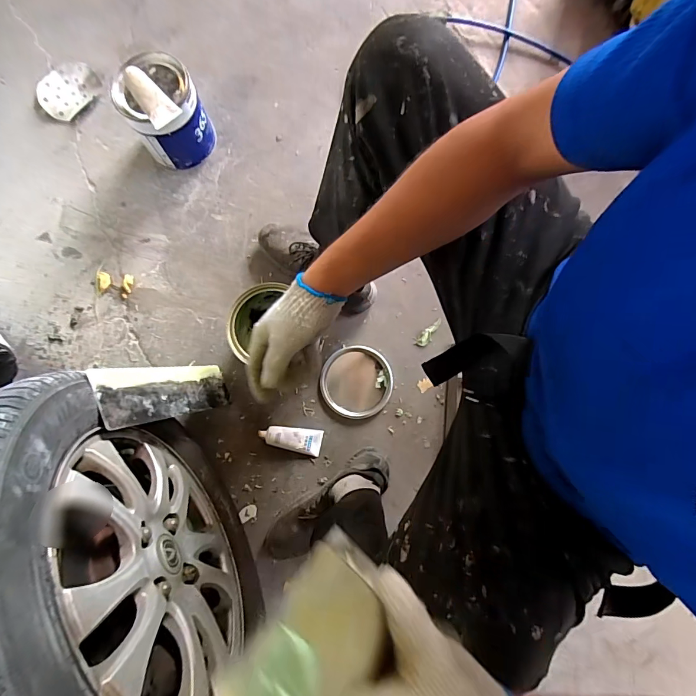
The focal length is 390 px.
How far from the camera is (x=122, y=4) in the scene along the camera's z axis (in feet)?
3.317

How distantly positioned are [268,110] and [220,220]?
0.288 m

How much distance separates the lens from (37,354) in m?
0.823

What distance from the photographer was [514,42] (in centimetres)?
92.5

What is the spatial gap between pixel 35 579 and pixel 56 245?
0.792m

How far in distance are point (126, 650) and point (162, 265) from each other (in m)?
0.697

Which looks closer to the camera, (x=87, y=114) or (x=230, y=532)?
(x=230, y=532)

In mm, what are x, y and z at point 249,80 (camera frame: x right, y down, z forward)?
(-230, -626, 910)

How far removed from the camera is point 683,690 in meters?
0.701

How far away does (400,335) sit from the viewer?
2.697 ft

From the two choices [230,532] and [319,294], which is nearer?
[319,294]

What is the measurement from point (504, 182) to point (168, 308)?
2.387 feet

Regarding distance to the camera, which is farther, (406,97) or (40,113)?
(40,113)

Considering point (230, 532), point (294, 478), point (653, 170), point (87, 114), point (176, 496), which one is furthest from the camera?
point (87, 114)

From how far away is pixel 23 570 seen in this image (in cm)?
30.7

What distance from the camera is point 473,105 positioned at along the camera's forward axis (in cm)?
39.0

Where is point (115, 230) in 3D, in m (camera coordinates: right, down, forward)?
(-0.517, -0.262, 0.863)

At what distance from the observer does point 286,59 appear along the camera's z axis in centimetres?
93.0

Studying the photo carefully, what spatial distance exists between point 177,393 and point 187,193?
482 mm

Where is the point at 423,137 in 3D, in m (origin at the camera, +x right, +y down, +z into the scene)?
(0.077, -0.217, 0.400)

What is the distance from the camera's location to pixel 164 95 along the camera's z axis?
725 millimetres

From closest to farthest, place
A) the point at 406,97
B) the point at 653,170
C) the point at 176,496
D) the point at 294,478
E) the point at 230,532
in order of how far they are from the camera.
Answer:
1. the point at 653,170
2. the point at 406,97
3. the point at 176,496
4. the point at 230,532
5. the point at 294,478

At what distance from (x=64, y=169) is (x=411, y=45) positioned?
89.1cm
